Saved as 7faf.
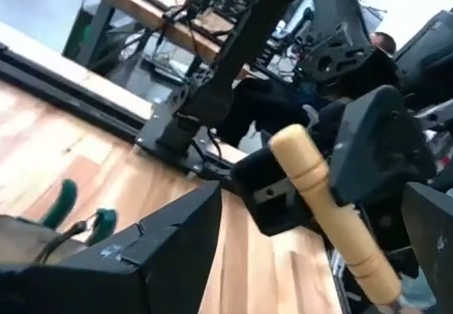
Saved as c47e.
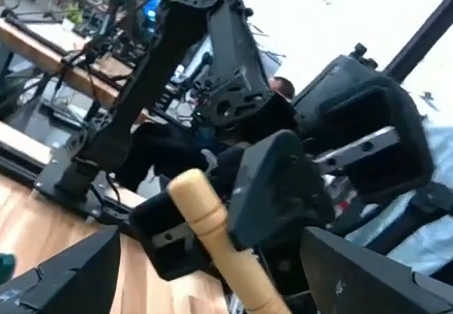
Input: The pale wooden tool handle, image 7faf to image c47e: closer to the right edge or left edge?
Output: left edge
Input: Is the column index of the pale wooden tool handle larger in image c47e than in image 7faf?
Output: no
